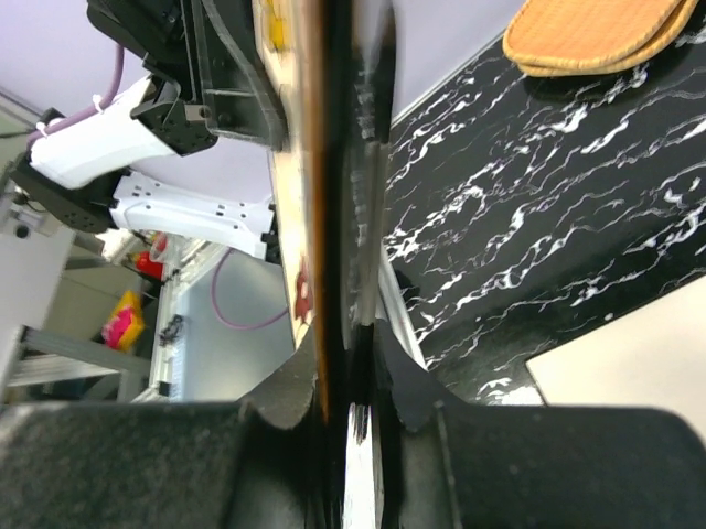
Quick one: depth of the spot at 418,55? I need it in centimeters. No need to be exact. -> 75 centimeters
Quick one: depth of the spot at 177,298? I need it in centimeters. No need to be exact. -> 102 centimeters
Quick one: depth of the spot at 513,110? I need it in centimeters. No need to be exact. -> 59 centimeters
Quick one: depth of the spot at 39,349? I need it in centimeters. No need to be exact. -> 204 centimeters
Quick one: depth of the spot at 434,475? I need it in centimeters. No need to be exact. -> 4 centimeters
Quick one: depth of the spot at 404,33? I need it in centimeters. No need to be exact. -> 72 centimeters
